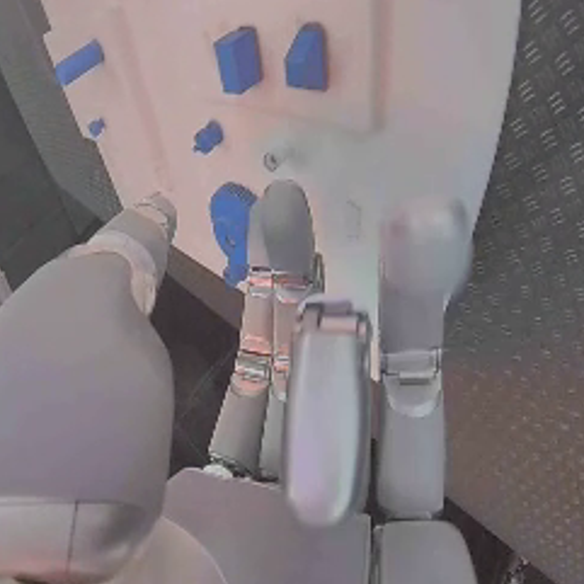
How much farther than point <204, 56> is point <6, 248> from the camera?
778 mm
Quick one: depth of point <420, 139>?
139 mm
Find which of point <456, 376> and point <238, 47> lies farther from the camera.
point <456, 376>
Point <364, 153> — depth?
159 mm
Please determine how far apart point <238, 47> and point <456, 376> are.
206 mm
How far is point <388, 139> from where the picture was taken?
147 mm
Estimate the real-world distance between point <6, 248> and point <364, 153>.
1392 mm
